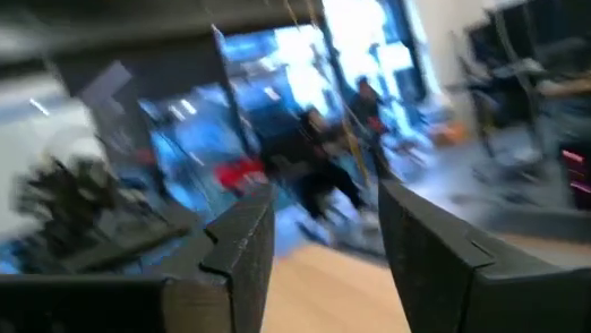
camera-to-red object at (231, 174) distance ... 299.9 centimeters
